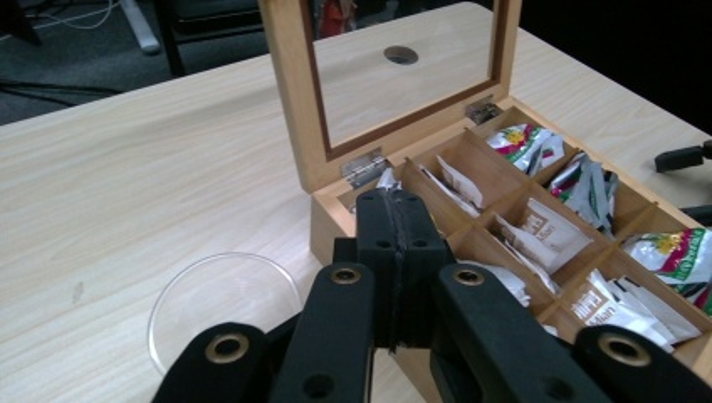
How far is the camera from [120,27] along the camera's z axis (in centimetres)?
164.3

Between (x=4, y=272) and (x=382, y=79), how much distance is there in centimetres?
31.4

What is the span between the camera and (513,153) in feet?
1.046

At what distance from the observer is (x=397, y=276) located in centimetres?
8.3

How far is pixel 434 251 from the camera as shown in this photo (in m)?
0.082

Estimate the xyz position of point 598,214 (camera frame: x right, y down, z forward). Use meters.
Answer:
(0.176, 0.009, 0.263)

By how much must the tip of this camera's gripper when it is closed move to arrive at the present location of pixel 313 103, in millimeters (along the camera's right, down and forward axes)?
(-36, -68, 110)

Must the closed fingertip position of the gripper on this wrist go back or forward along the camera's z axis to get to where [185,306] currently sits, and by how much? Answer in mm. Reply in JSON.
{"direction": "forward", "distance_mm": 76}

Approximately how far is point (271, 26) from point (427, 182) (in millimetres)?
148

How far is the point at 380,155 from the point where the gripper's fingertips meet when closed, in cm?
16.7

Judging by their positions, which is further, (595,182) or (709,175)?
(709,175)

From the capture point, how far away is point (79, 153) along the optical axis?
0.347 m

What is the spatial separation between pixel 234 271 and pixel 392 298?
0.137 metres

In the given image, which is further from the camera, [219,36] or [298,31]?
[219,36]

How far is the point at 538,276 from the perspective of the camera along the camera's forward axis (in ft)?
0.810

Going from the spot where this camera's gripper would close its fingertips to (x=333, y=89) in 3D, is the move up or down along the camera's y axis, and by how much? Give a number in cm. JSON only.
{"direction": "up", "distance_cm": 8.0}

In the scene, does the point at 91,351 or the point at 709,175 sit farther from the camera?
the point at 709,175

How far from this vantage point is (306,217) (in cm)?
32.7

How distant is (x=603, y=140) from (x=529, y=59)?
0.178 m

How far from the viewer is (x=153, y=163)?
34.8 cm

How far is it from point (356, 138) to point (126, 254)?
8.04 inches

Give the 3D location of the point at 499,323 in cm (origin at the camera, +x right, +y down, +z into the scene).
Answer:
(2.4, 2.0, 6.1)

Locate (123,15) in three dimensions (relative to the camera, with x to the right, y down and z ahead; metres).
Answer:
(-1.100, -0.879, 1.707)

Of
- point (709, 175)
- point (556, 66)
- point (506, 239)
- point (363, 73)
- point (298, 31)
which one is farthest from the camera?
point (556, 66)

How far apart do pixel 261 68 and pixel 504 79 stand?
0.964ft

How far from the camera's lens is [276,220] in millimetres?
322

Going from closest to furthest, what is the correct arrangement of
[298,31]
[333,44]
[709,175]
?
[298,31]
[333,44]
[709,175]
